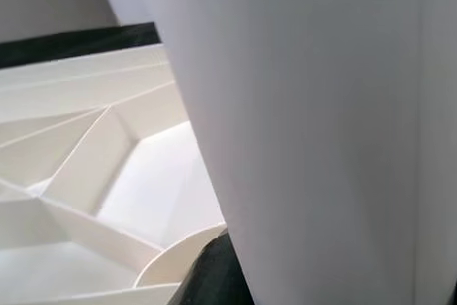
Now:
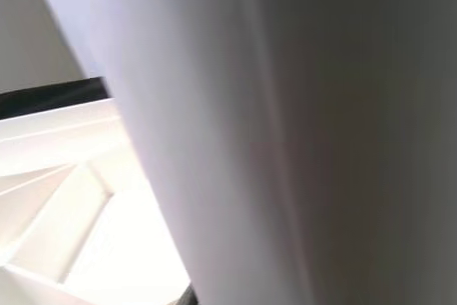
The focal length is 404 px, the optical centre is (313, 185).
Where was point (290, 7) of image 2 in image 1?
out of view
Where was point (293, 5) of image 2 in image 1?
out of view
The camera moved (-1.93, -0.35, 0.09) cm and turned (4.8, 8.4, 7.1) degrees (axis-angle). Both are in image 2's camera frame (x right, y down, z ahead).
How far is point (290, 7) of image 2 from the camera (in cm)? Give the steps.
Same point in image 1: out of view, so can't triangulate
Depth by eye: about 3.9 cm
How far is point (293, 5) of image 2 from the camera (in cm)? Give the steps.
Same point in image 1: out of view, so can't triangulate
Depth by eye: about 3.9 cm
